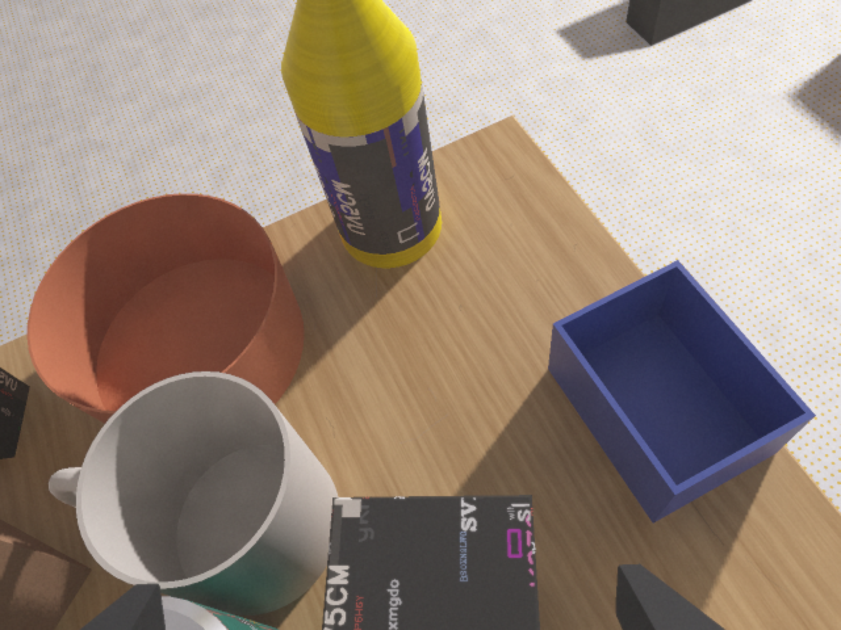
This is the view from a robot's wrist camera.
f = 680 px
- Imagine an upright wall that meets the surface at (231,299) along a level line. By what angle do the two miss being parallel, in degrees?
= 90
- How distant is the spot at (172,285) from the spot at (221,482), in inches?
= 5.4
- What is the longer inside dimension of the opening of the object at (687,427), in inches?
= 3.5
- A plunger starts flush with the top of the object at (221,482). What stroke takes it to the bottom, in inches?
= 3.4
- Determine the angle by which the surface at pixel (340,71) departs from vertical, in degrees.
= 28
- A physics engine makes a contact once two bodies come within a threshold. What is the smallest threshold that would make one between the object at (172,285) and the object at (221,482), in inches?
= 0.2
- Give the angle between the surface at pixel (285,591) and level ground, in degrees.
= 90
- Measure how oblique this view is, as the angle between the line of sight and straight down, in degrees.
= 30
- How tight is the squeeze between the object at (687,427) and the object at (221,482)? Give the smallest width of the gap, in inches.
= 5.1
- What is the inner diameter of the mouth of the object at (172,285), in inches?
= 5.1
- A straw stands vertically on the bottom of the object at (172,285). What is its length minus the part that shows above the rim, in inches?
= 2.4
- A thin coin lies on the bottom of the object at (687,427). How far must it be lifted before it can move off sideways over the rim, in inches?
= 1.9
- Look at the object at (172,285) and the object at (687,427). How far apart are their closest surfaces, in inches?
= 5.4
